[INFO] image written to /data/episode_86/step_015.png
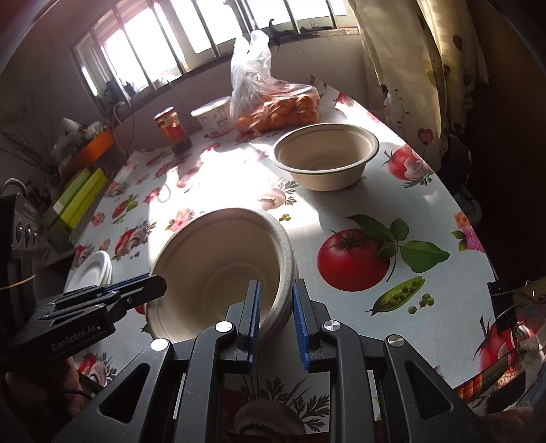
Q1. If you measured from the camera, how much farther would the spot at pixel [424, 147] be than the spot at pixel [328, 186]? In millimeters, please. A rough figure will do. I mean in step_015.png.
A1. 162

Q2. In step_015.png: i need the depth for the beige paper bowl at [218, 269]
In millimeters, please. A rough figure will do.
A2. 193

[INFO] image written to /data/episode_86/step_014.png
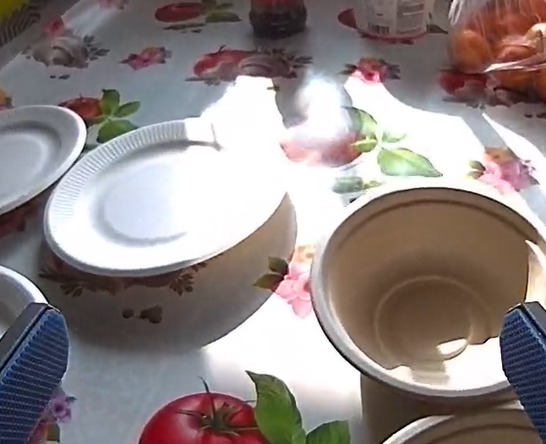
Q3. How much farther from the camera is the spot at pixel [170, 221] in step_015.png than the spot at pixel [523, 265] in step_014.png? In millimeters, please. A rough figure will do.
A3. 63

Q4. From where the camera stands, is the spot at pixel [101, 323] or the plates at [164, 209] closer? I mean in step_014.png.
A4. spot at pixel [101, 323]

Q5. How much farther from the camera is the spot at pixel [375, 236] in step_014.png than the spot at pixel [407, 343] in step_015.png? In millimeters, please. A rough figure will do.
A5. 222

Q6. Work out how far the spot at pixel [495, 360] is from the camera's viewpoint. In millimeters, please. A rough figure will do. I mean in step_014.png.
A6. 246

